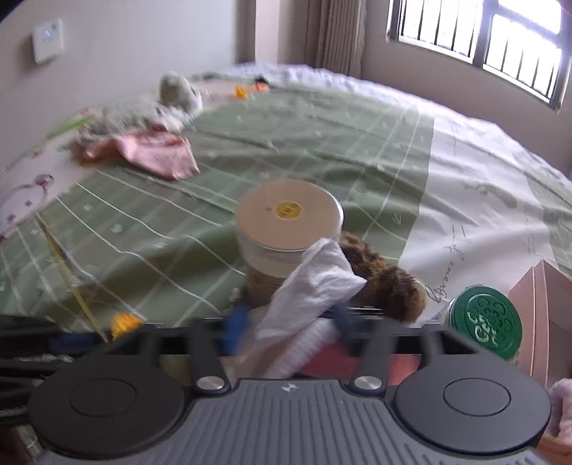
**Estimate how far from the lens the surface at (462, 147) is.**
about 56.5 cm

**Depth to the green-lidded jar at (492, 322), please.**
about 14.8 cm

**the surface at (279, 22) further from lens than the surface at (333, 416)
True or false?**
true

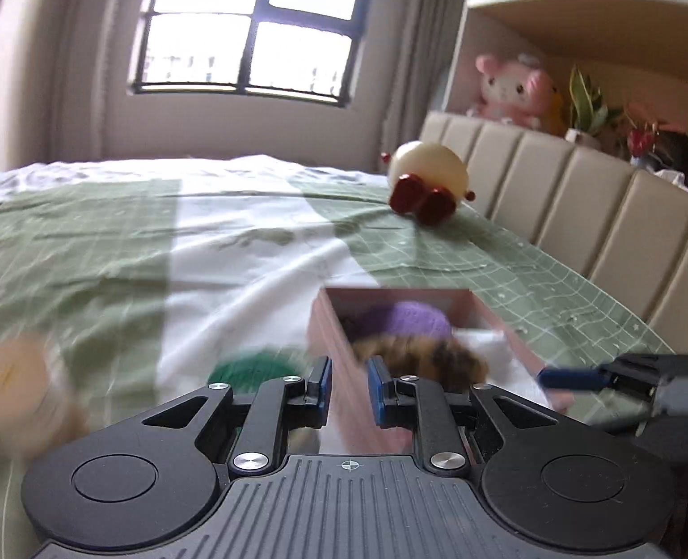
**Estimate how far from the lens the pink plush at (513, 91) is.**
about 104.8 cm

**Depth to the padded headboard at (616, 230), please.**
about 54.1 cm

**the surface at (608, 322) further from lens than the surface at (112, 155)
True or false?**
false

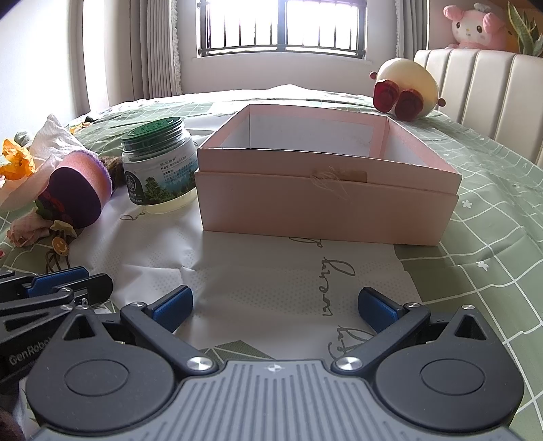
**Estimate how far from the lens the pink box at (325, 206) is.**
about 17.2 cm

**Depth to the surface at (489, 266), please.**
about 14.7 cm

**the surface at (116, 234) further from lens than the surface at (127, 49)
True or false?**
false

